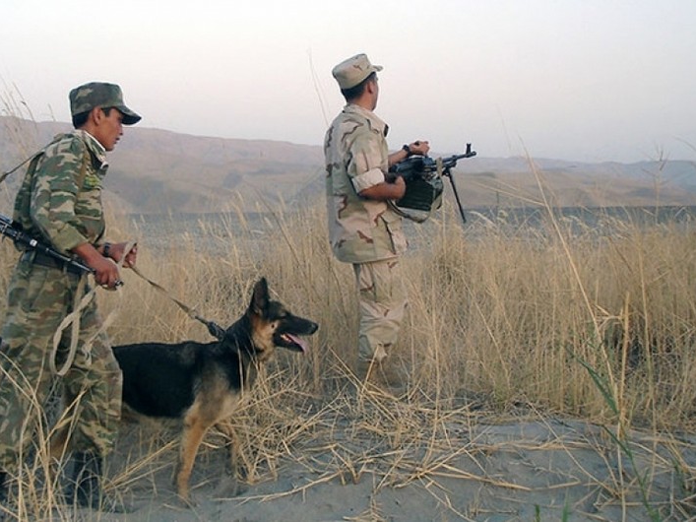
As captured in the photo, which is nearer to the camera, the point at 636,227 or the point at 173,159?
the point at 636,227

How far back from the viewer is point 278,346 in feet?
13.4

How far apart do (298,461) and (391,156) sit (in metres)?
2.31

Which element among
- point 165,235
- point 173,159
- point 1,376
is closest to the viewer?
point 1,376

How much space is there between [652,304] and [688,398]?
1434mm

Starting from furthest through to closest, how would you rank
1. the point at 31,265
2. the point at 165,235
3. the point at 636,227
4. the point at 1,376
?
the point at 165,235
the point at 636,227
the point at 1,376
the point at 31,265

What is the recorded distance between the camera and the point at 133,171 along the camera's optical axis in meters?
16.9

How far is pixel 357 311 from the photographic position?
558 cm

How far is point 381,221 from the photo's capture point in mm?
4672

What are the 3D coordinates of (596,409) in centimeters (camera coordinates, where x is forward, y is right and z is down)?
(418, 147, 88)

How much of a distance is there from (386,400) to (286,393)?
2.41 feet

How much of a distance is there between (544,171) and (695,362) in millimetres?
1774

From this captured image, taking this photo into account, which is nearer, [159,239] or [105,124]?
[105,124]

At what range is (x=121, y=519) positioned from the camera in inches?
131

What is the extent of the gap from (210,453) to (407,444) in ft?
4.04

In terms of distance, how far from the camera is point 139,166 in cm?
1928

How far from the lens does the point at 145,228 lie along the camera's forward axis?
29.6 ft

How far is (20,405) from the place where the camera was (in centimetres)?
337

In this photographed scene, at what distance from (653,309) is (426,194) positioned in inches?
90.0

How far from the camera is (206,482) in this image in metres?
3.88

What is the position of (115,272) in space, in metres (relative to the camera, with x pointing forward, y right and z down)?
(3.22, -1.07, 0.05)

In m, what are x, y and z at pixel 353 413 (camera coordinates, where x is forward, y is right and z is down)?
(4.31, 0.04, 0.94)

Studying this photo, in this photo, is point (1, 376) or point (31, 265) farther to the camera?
point (1, 376)
